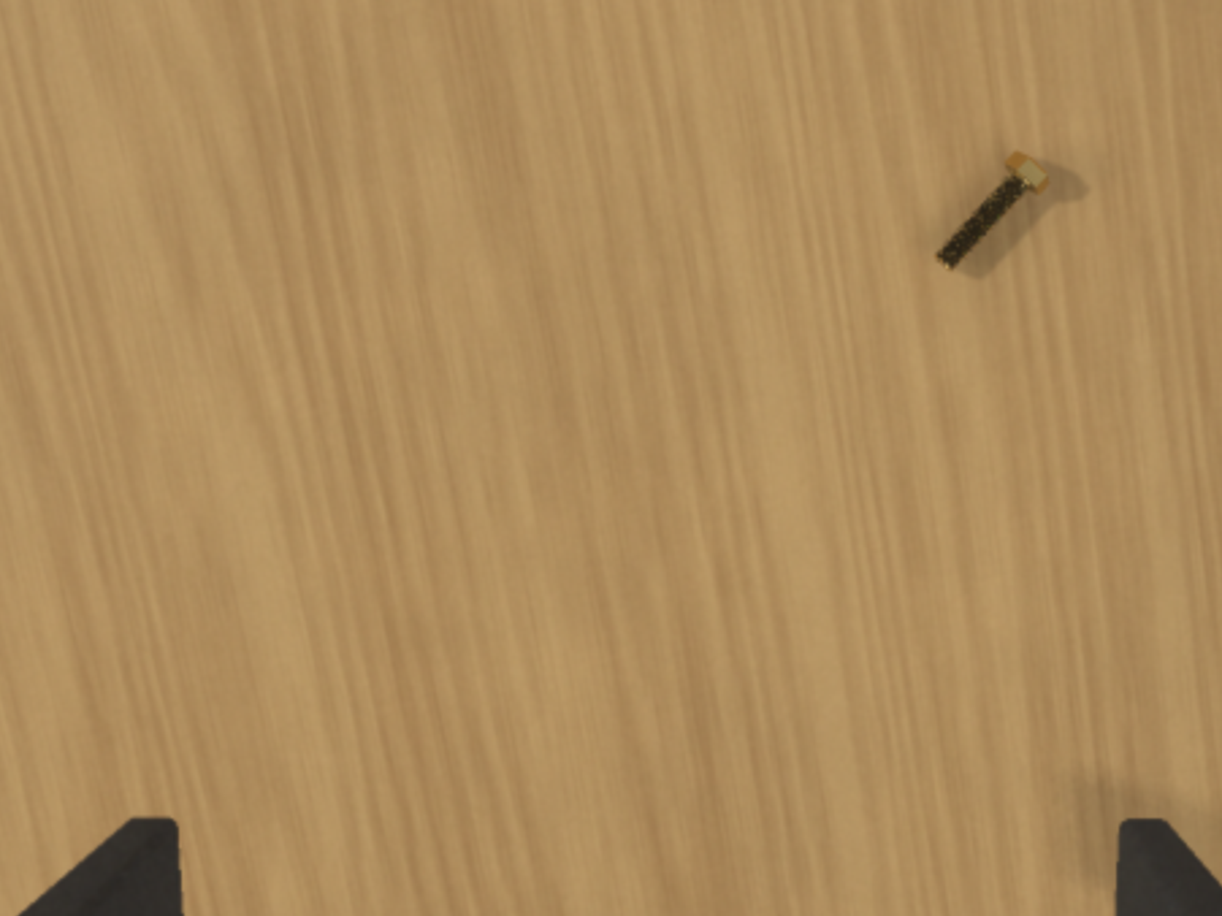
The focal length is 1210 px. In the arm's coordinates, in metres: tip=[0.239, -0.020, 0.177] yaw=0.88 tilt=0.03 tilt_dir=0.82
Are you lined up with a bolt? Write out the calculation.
Bolt: at (993, 207)
Going straight down, the gripper lands at: (674, 605)
Error right in the picture ≈ 0.059 m
Error up in the picture ≈ 0.076 m
Picture right, in the arm's axes = (cos(yaw), sin(yaw)) = (cos(0.88), sin(0.88)) = (0.637, 0.771)
Picture up, in the arm's axes = (-sin(yaw), cos(yaw)) = (-0.771, 0.637)
Move = error right × picture right + error up × picture up = 0.059 × (0.637, 0.771) + 0.076 × (-0.771, 0.637) = (-0.021, 0.094) m
New position = tip + move = (0.239, -0.020) + (-0.021, 0.094) = (0.218, 0.074) m
Distance to move = √((-0.021)² + 0.094²) = 0.096 m
Lined up (within 0.02 m)? 0.096 ≥ 0.02, so no
